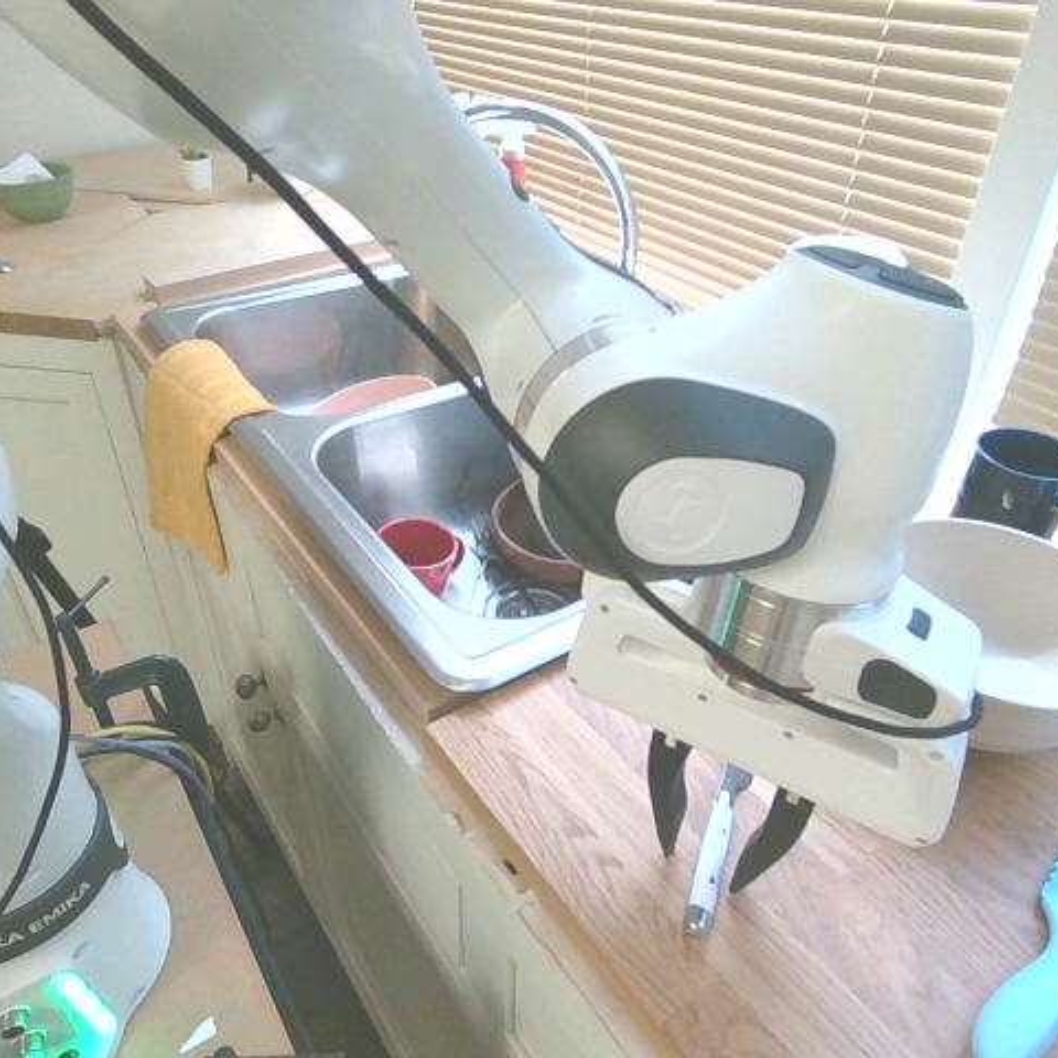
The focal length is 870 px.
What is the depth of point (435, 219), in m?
0.366
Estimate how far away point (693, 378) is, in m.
0.308
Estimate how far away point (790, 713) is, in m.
0.418
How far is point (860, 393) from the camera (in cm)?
31.7
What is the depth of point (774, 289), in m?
0.322
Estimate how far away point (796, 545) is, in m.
0.332
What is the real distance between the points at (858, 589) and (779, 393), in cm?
9.9
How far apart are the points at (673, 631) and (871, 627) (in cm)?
9.5
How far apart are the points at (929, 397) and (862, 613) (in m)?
0.096
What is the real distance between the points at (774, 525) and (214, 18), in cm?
23.9
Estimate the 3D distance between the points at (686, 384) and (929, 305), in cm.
9.0
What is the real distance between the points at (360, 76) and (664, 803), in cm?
39.3
